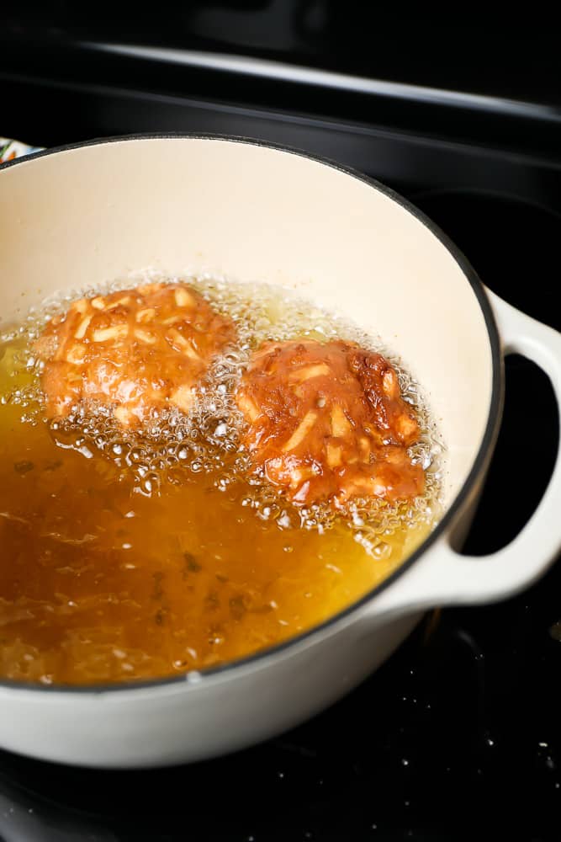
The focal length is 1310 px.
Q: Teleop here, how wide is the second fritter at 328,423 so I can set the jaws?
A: Approximately 84 millimeters.
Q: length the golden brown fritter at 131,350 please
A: 83 millimeters end to end.
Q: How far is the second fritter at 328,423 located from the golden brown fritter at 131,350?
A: They're about 91 millimeters apart.
